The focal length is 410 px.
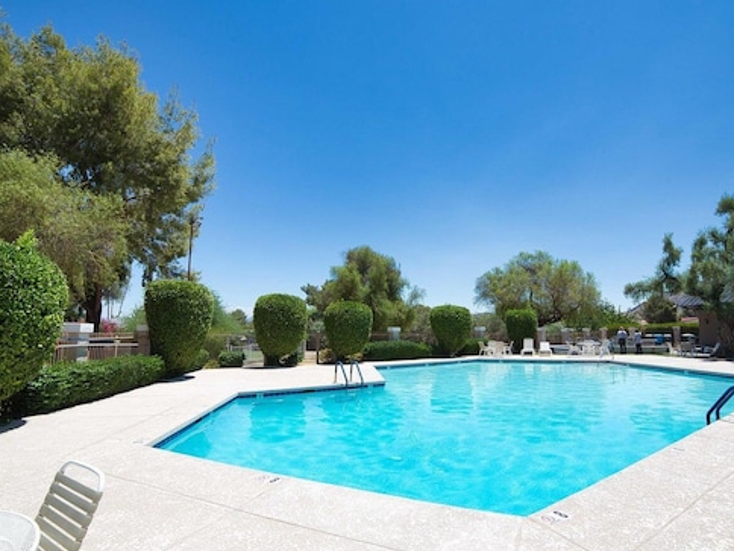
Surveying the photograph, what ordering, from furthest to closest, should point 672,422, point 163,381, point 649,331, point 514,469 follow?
point 649,331, point 163,381, point 672,422, point 514,469

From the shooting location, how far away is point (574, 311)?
3127 cm

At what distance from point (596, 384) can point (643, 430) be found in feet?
19.7

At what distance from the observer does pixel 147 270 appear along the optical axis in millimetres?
22688

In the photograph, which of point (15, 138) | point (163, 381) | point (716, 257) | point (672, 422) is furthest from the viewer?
point (716, 257)

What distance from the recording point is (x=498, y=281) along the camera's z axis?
1300 inches

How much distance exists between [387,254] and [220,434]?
20534mm

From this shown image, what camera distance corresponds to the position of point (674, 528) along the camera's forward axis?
3102 mm

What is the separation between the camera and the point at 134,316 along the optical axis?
20739 millimetres

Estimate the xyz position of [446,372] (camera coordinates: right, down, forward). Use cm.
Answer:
(339, 409, 1716)

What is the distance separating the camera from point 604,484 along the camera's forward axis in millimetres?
4071

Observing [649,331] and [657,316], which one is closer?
[649,331]

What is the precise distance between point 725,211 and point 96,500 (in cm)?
2651

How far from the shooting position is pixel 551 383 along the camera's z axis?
1417cm

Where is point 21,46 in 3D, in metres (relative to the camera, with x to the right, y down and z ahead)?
(-14.67, -9.76, 17.53)

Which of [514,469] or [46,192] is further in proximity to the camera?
[46,192]

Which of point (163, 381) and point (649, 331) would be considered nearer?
point (163, 381)

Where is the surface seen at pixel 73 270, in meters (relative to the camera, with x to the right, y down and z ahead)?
(-10.18, -0.16, 14.31)

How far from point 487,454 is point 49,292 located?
320 inches

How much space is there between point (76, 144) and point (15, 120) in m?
2.04

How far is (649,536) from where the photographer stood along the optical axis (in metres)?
2.99

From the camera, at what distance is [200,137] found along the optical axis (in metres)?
20.8

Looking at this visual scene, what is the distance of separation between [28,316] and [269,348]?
1044 cm
